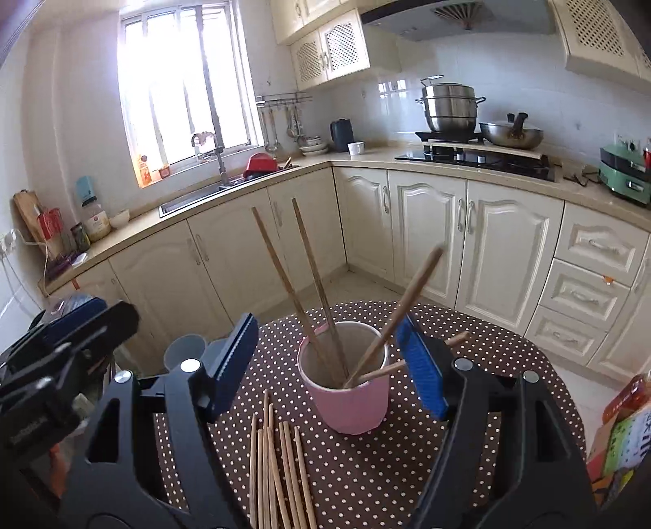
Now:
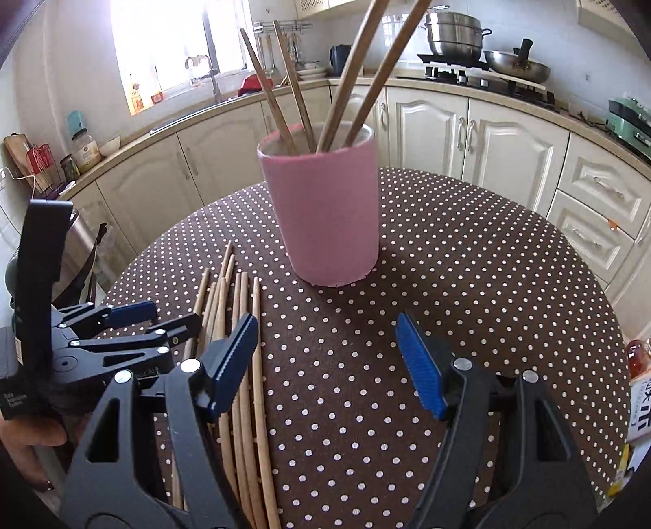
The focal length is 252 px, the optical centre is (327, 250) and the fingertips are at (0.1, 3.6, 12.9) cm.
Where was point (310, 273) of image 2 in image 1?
[338, 427]
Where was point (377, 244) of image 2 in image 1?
[387, 397]
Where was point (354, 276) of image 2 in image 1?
[370, 426]
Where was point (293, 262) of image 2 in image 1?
[322, 414]
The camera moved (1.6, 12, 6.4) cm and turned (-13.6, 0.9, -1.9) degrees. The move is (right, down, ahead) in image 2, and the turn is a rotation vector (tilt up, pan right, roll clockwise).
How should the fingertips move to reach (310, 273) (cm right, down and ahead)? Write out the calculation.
Match in image 1: (338, 427)
Lens distortion: too large to triangulate
Depth ≈ 20.3 cm
Right of the camera = (x - centre x) · depth / focal length = (310 - 327) · 20.3 / 252 = -1.4 cm
Down from the camera = (y - centre y) · depth / focal length = (273 - 250) · 20.3 / 252 = 1.9 cm
Offset = (right, down, depth) - fingertips = (-1.4, 1.9, 20.3) - (0.1, 3.6, 12.9) = (-1.5, -1.7, 7.4) cm
If I closed now, would that point be between the fingertips? no
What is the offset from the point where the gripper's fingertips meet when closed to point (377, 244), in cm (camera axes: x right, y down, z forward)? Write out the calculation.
Match in image 1: (387, 397)
Lens distortion: too large to triangulate
Depth ≈ 20.7 cm
Right of the camera = (x - centre x) · depth / focal length = (377 - 327) · 20.7 / 252 = 4.1 cm
Down from the camera = (y - centre y) · depth / focal length = (244 - 250) · 20.7 / 252 = -0.5 cm
Offset = (right, down, depth) - fingertips = (4.1, -0.5, 20.7) - (0.1, 3.6, 12.9) = (4.0, -4.1, 7.8) cm
If I closed now, would that point be between the fingertips? no
